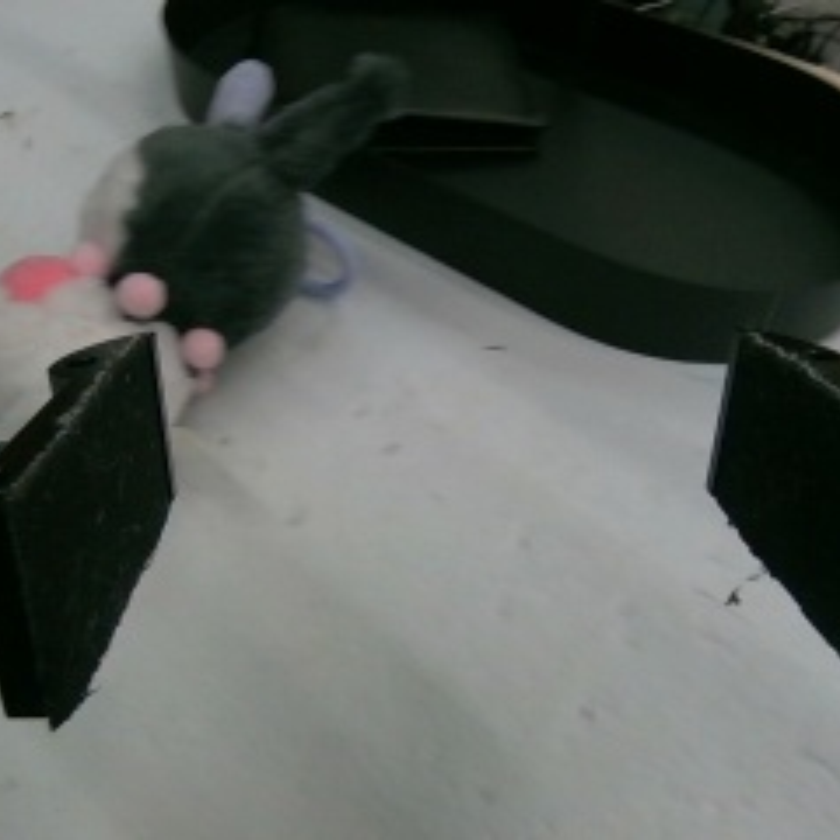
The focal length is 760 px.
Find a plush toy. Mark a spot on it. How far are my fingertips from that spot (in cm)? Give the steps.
Where the fingertips would meet: pixel (440, 463), depth ≈ 11.2 cm
Plush toy: pixel (194, 246), depth ≈ 17.6 cm
Forward = object depth − fingertip depth = 17.6 − 11.2 = 6.4 cm
Right of the fingertips ≈ -5.2 cm
Down from the fingertips ≈ -4.6 cm
Straight-line distance = √(forward² + right² + down²) = √(6.4² + (-5.2)² + (-4.6)²) = 9.4 cm
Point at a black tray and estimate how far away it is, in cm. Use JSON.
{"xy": [705, 215], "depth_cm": 27.7}
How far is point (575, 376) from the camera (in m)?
0.22
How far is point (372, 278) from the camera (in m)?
0.25
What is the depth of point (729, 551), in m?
0.19
